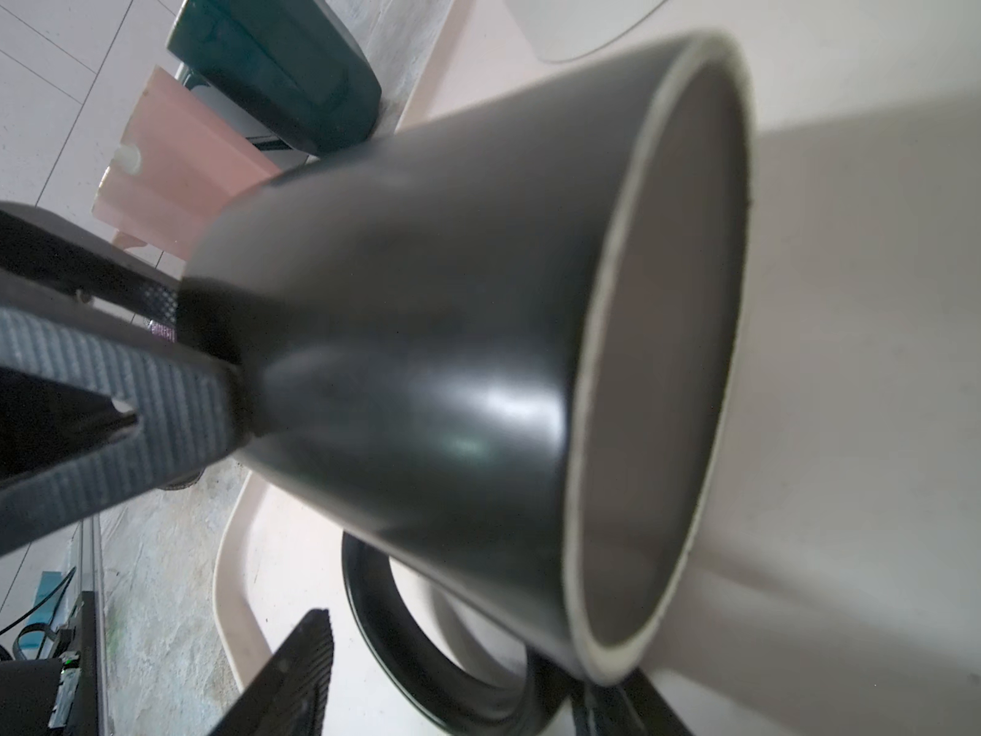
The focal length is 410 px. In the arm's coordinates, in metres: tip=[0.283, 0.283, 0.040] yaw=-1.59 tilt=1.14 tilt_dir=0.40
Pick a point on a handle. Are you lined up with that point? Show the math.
Handle: at (381, 630)
Spot straight below the gripper: (500, 633)
Gap right in the image ≈ -0.022 m
Gap up in the image ≈ 0.002 m
Image right, in the arm's axes = (cos(yaw), sin(yaw)) = (cos(-1.59), sin(-1.59)) = (-0.019, -1.000)
Image up, in the arm's axes = (-sin(yaw), cos(yaw)) = (1.000, -0.019)
Move = gap right * image right + gap up * image up = -0.022 * (-0.019, -1.000) + 0.002 * (1.000, -0.019) = (0.002, 0.022) m
Goal = tip + move = (0.283, 0.283) + (0.002, 0.022) = (0.285, 0.305) m
Distance to move = sqrt(0.002^2 + 0.022^2) = 0.022 m
Lined up (within 0.02 m)? 0.022 >= 0.02, so no
